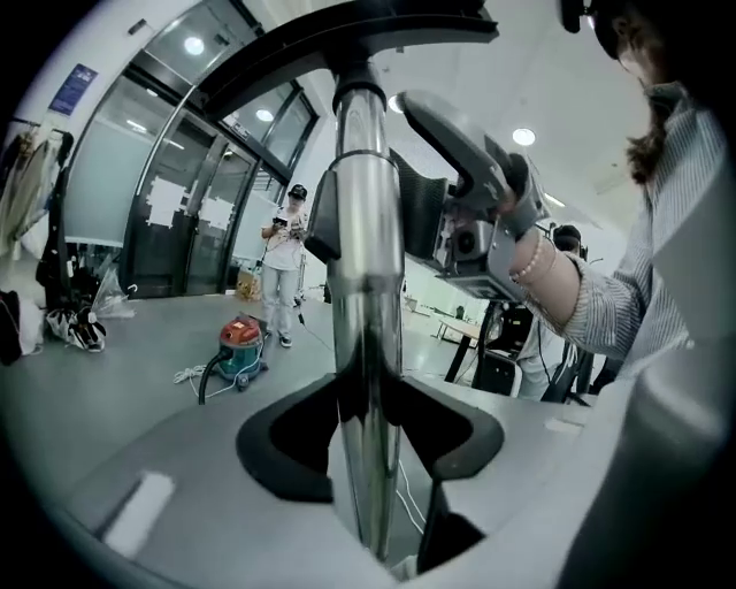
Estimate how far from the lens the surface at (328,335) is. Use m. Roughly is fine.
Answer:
2.54
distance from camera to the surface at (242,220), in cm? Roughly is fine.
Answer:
264
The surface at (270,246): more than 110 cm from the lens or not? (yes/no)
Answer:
yes
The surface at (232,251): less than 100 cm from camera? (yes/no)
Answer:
no
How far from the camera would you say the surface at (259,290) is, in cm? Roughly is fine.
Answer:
296
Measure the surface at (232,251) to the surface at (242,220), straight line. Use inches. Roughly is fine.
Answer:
24
